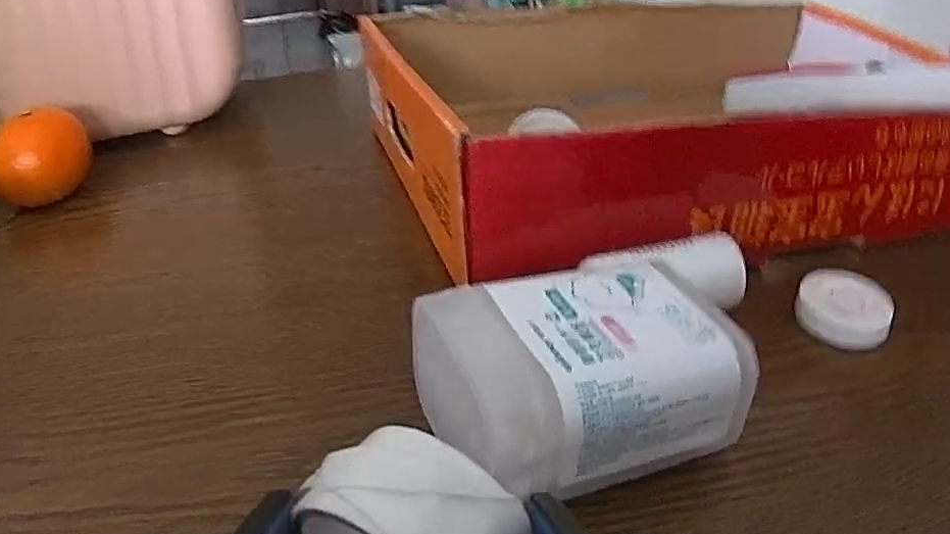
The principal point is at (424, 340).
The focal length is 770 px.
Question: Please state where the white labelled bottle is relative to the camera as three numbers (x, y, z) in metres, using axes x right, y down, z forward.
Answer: (0.041, 0.013, 0.185)

